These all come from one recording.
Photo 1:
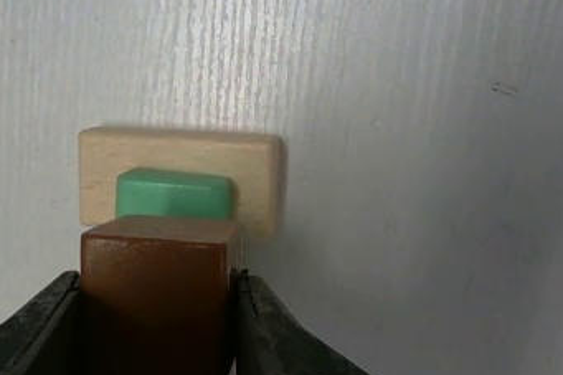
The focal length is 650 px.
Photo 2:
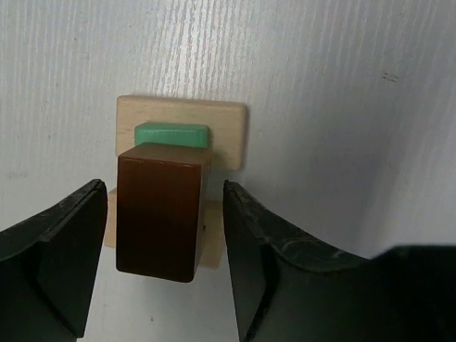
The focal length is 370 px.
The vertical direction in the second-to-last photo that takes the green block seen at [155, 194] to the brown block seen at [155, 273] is down.
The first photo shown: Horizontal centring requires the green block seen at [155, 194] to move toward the right.
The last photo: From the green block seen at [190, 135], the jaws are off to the left as seen in the photo.
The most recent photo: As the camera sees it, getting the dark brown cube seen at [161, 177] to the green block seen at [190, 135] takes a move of 1.1 cm to the right, 1.5 cm up and 2.7 cm forward.
